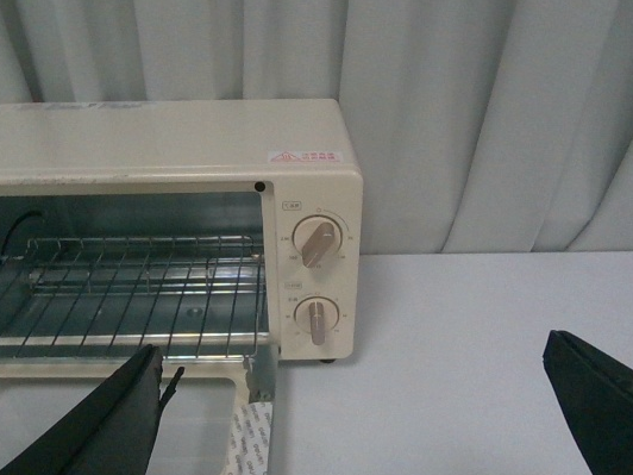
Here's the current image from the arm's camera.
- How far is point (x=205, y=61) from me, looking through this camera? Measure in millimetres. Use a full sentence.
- The estimated depth of point (x=205, y=61) from the camera is 469 mm.
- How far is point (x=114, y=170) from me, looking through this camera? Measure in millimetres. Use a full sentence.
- The estimated depth of point (x=114, y=170) from the camera is 327 mm.
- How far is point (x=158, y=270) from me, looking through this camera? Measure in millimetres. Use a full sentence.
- The estimated depth of point (x=158, y=270) from the camera is 490 mm.
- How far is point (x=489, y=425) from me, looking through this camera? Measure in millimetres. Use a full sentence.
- The estimated depth of point (x=489, y=425) from the camera is 397 mm.
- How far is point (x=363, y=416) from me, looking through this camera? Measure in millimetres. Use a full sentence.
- The estimated depth of point (x=363, y=416) from the camera is 403 mm.
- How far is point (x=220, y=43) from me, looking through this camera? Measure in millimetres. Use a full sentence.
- The estimated depth of point (x=220, y=43) from the camera is 464 mm.
